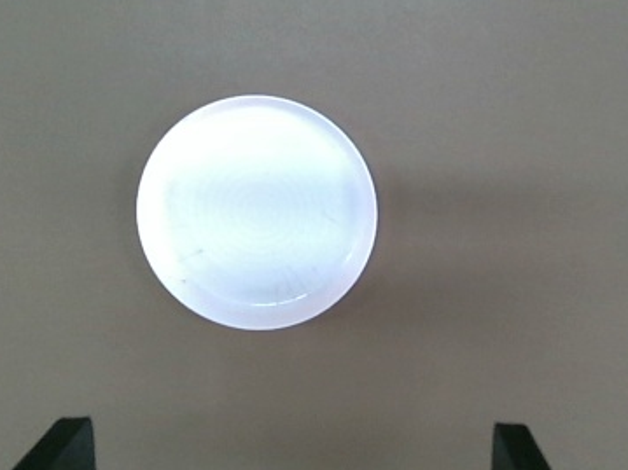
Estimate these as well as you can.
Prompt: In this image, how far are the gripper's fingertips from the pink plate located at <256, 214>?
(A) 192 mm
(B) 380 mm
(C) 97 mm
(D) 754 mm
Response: (B)

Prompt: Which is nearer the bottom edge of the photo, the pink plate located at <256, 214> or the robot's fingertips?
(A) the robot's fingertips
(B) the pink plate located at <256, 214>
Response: (A)

